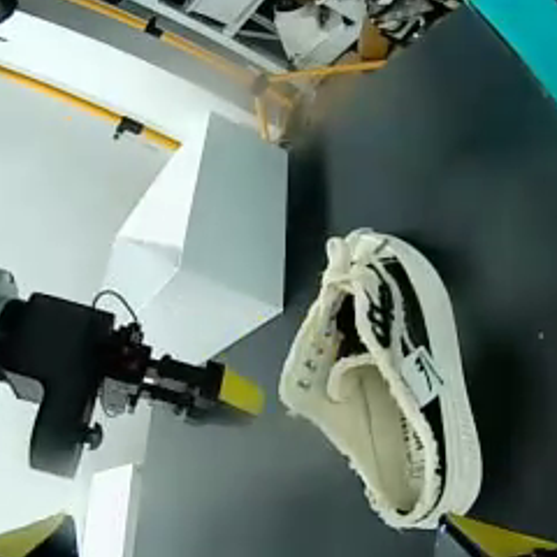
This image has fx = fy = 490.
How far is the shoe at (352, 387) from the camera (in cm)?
34.4
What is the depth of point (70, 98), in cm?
136.9
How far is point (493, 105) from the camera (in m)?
0.380
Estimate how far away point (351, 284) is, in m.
0.333
